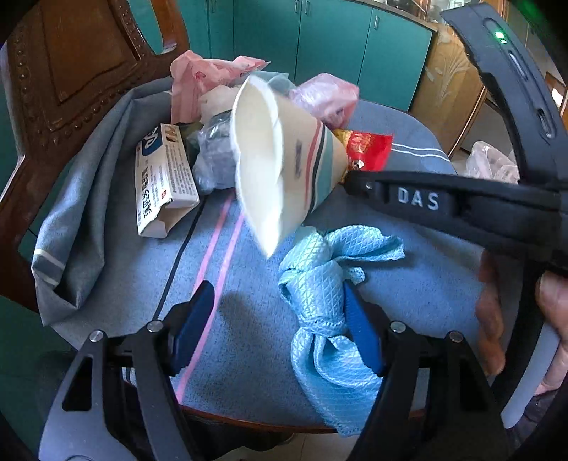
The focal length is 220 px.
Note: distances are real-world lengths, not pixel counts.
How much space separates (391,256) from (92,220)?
8.26 inches

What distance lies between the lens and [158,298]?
12.1 centimetres

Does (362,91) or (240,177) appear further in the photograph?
(362,91)

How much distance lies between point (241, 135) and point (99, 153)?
0.130 m

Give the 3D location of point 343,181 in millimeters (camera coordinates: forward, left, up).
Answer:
(158, -52, 35)

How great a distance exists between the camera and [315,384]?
0.294 feet

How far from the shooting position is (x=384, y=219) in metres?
0.162

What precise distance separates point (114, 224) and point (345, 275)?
0.186 m

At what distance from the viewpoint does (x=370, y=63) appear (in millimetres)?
1003

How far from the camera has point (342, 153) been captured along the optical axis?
13.8 centimetres

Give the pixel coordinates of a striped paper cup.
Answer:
[284, 167]

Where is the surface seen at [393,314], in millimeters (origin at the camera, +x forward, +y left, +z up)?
(118, -77, -56)

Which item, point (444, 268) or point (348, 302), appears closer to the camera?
point (348, 302)

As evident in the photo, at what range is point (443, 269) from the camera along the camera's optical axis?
135mm

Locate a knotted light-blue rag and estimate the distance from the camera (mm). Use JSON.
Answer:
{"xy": [330, 294], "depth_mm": 104}

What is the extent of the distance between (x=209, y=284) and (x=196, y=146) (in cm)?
11.1

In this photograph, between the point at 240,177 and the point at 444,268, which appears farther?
the point at 444,268

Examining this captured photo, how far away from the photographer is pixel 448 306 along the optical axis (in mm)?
117

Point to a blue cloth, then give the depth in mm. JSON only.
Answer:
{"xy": [249, 337], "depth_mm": 111}

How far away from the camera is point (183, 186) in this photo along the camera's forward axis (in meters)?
0.141

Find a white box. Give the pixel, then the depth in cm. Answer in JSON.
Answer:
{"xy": [163, 177], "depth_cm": 14.1}
